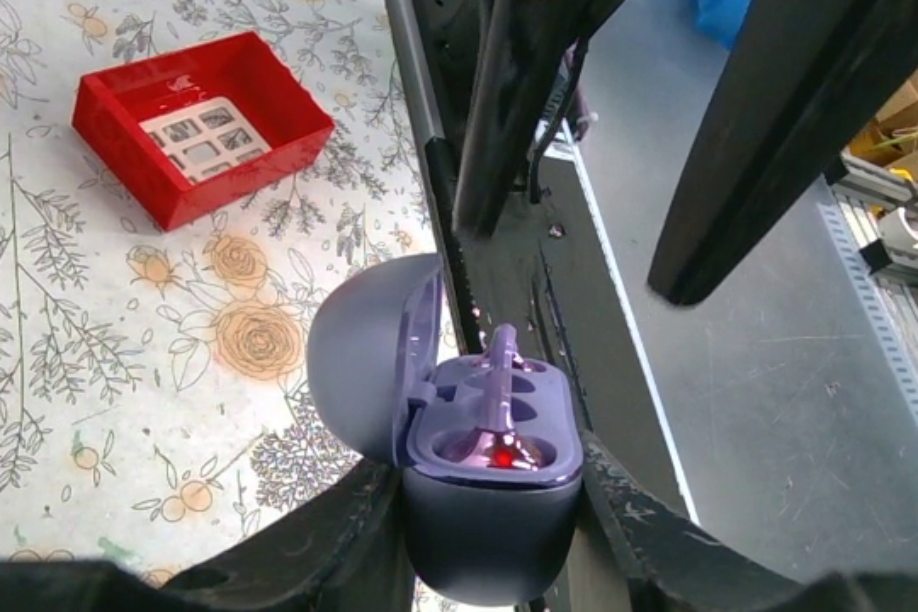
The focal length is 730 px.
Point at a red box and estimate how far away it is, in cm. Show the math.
Pixel: (230, 68)
Edges: (106, 163), (293, 76)
Apparent size = sqrt((293 - 106)^2 + (163 - 76)^2) = 206 px
Real size: about 10.3 cm
Depth = focal length * real size / apparent size = 730 * 10.3 / 206 = 36.5 cm
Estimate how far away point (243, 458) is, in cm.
30.5
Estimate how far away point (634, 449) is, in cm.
43.2
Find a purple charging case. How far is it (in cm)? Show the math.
Pixel: (400, 403)
Edges: (364, 270), (555, 577)
Apparent size = sqrt((555 - 364)^2 + (577 - 270)^2) = 362 px
Real size: about 5.6 cm
Depth = focal length * real size / apparent size = 730 * 5.6 / 362 = 11.3 cm
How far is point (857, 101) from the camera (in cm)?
7.7
